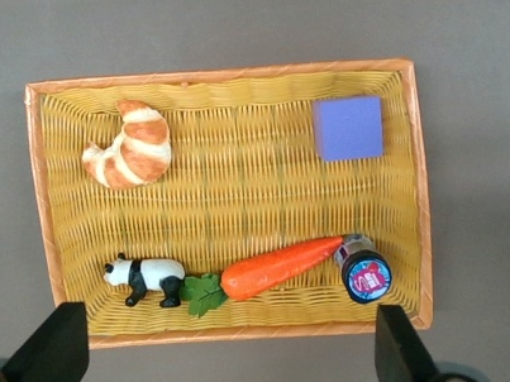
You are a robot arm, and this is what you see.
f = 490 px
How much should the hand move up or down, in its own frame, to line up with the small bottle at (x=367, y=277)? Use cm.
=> You'd move 9.2 centimetres down.
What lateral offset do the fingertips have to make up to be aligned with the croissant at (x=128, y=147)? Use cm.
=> About 13.0 centimetres to the left, I think.
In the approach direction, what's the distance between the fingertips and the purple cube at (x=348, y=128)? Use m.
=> I'd say 0.332 metres.
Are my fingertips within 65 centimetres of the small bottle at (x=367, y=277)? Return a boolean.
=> True
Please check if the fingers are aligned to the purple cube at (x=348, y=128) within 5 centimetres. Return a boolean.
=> False
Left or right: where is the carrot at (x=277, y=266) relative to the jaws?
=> Should be right.
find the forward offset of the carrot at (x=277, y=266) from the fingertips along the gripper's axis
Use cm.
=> 36.8 centimetres or so.
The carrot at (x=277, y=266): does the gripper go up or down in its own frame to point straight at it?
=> It's down in the gripper's frame.
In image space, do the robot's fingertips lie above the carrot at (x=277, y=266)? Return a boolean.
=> False.
